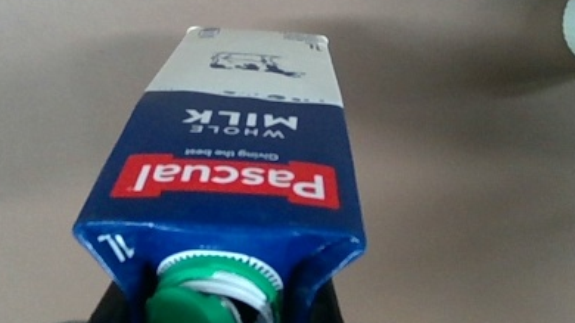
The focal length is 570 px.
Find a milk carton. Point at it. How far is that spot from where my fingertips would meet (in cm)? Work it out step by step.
Where the fingertips would meet: pixel (223, 318), depth ≈ 16.4 cm
Milk carton: pixel (220, 214), depth ≈ 12.7 cm
Forward = object depth - fingertip depth = 12.7 - 16.4 = -3.7 cm
Right of the fingertips ≈ 0.2 cm
Down from the fingertips ≈ -3.7 cm
Total distance = √(forward² + right² + down²) = √((-3.7)² + 0.2² + (-3.7)²) = 5.2 cm
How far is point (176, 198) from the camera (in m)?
0.132
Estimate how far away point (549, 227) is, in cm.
47.2
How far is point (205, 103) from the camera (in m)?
0.181
